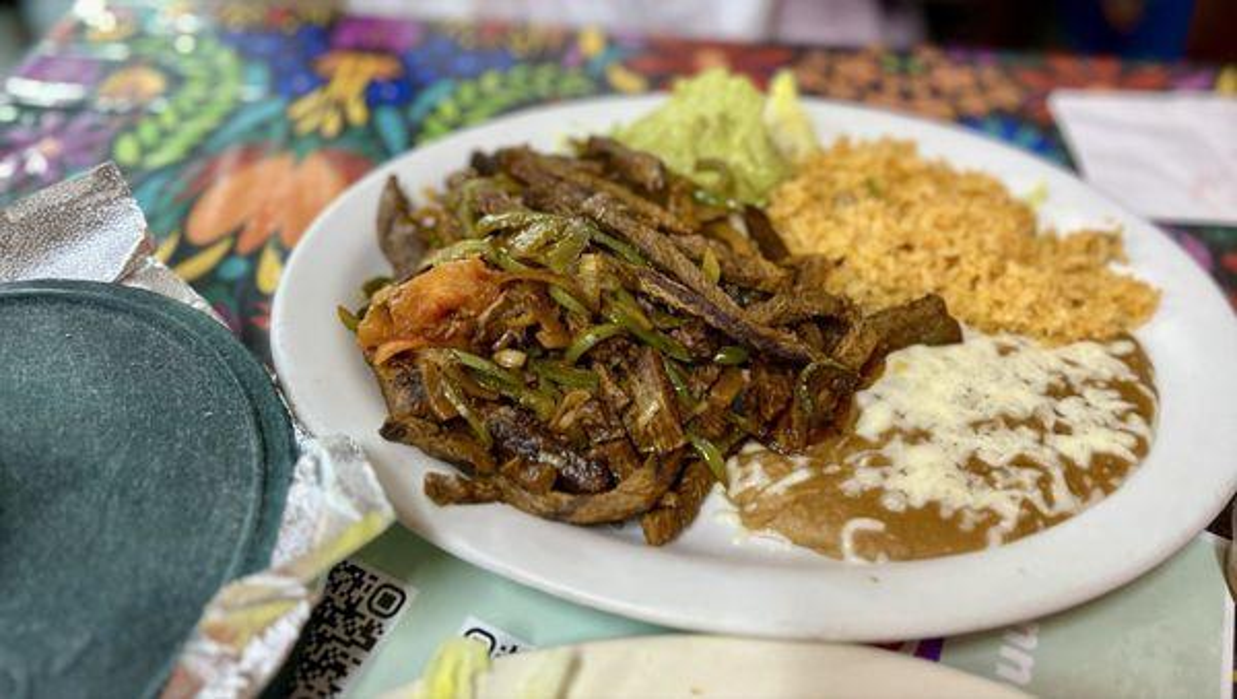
Query: Is the distance from the camera to the yellow rice greater than the distance to the melted white cheese @ (976, 427)?
Result: yes
Query: Find the depth of the guacamole.
Result: ~51.1 centimeters
Query: Can you tell how far the grilled green pepper strip @ (508, 384) is from the camera?
Result: ~39.5 centimeters
Query: is the surface at (351, 578) closer than 60 centimeters to the camera
Result: yes
Query: distance from camera to the surface at (1099, 479)?
Result: ~38.8 centimeters
Query: From this vantage point, how far off is the surface at (456, 312)?
Result: ~40.0 centimeters
Query: Where along the depth axis is the surface at (36, 341), counting from the camera?
Result: ~37.0 centimeters
